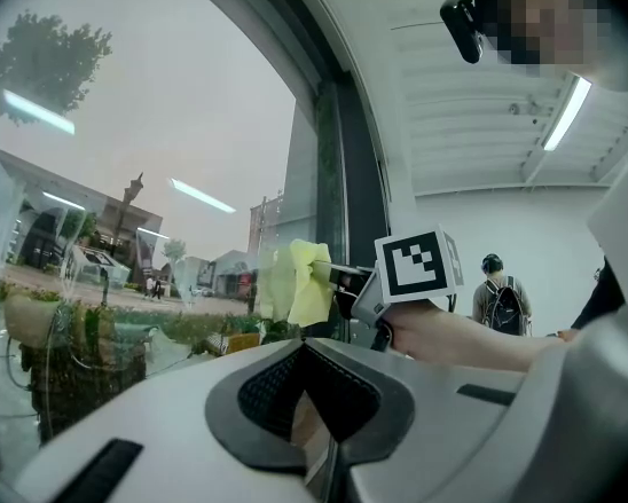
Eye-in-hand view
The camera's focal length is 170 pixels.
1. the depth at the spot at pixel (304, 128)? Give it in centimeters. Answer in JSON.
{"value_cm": 72.8}
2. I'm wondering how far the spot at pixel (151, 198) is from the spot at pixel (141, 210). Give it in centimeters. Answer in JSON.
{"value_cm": 3.3}
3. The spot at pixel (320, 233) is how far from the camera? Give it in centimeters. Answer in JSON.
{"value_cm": 60.6}
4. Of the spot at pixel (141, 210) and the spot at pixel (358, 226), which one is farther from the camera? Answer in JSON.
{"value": "spot at pixel (358, 226)"}
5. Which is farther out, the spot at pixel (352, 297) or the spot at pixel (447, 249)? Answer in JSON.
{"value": "spot at pixel (352, 297)"}
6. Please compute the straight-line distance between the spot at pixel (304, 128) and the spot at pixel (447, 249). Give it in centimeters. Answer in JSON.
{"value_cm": 84.4}
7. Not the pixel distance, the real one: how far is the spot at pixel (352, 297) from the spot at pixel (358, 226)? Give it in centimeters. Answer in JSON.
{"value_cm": 36.9}
